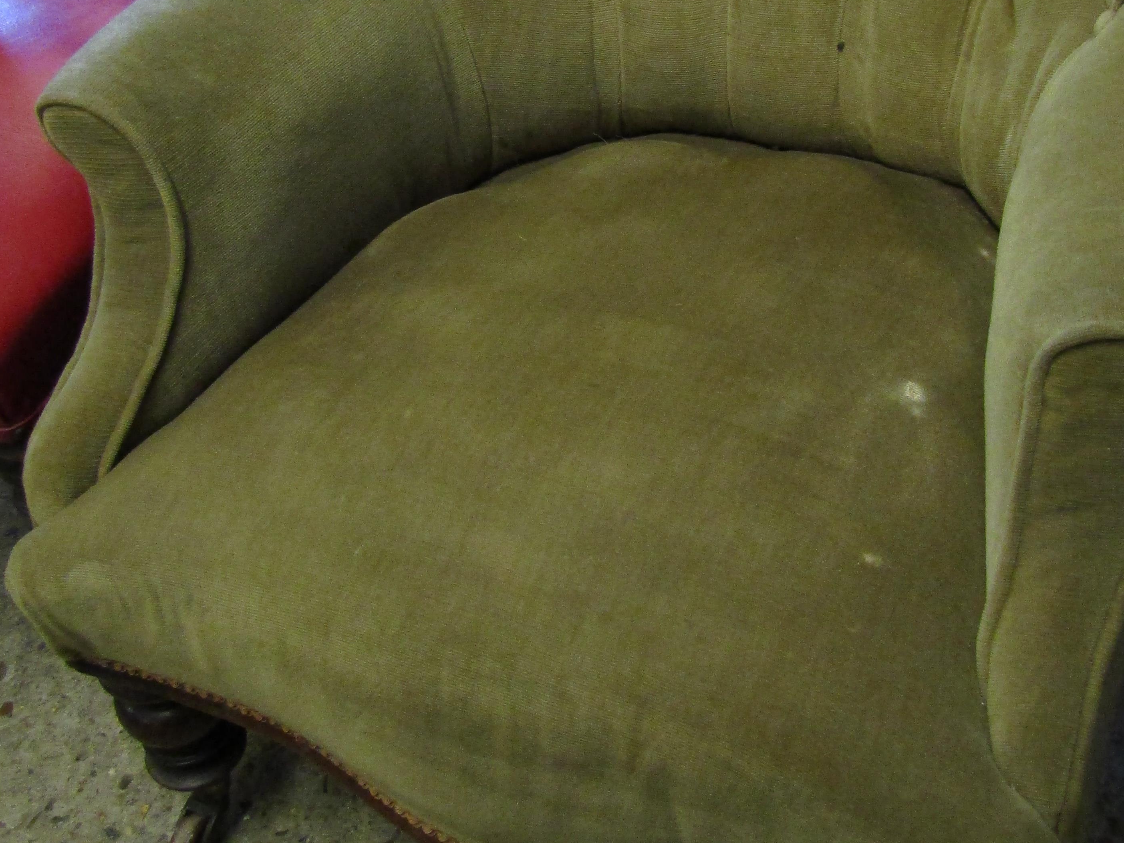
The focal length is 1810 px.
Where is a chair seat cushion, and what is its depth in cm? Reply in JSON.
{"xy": [607, 535], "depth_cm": 99.5}
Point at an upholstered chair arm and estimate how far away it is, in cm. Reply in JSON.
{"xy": [1102, 359], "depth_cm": 86.6}
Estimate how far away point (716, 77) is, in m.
1.318
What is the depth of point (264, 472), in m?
1.059
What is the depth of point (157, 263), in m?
1.106
